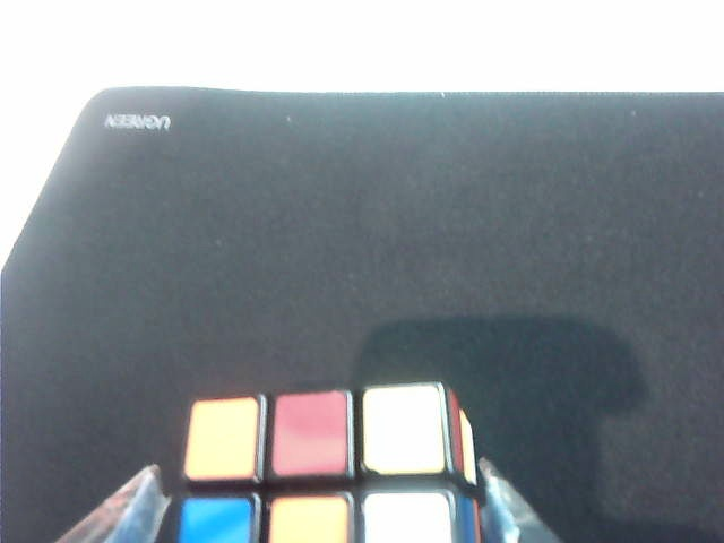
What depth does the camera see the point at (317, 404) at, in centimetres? Roughly 10.9 cm
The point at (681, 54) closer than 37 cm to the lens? Yes
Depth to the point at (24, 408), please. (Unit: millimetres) Roughly 198 mm
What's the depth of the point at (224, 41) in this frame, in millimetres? Roughly 258 mm
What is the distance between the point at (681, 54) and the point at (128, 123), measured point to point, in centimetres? Roughly 23.8 cm
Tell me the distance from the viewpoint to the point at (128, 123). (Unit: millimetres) Roughly 247 mm
